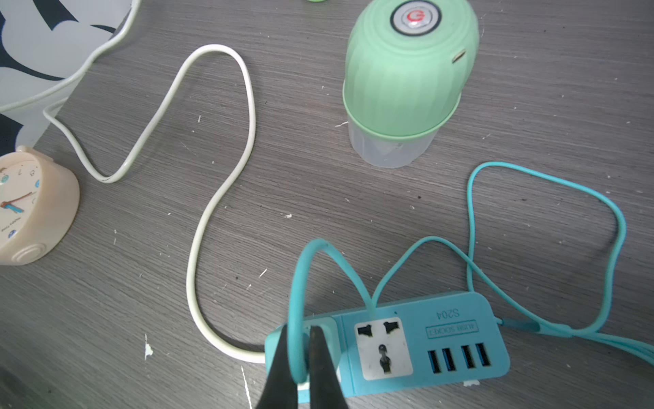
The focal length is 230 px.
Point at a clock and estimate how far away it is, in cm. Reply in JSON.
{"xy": [51, 202], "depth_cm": 25.1}
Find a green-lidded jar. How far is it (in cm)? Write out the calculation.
Pixel: (414, 41)
Edge pixels: (345, 76), (463, 87)
Span in the image = √((463 − 345)² + (87 − 76)²) = 119 px
Actual span ≈ 7.4 cm
Distance = focal length × actual span / span in the image = 230 × 7.4 / 119 = 14.3 cm
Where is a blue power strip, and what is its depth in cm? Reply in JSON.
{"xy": [439, 337], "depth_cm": 15.6}
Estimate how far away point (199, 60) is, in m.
0.325
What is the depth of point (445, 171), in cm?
21.9
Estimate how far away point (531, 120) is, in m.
0.219
